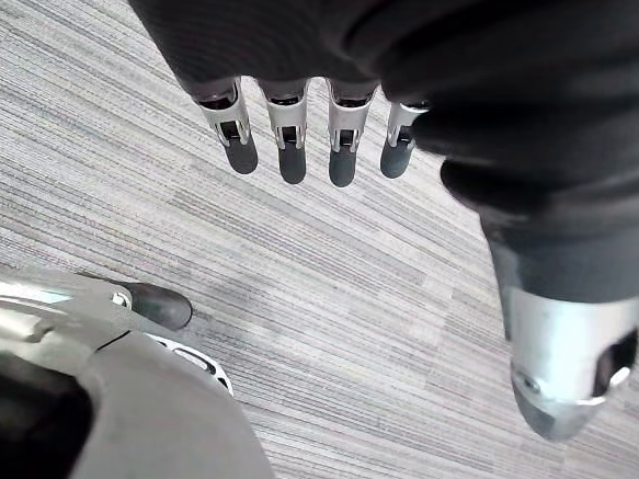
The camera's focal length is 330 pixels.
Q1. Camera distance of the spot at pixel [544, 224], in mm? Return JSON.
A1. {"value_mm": 60}

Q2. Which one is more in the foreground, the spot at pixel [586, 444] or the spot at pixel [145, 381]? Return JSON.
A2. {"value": "spot at pixel [145, 381]"}

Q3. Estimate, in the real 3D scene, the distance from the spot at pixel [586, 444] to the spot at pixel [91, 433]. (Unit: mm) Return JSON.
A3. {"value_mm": 1081}

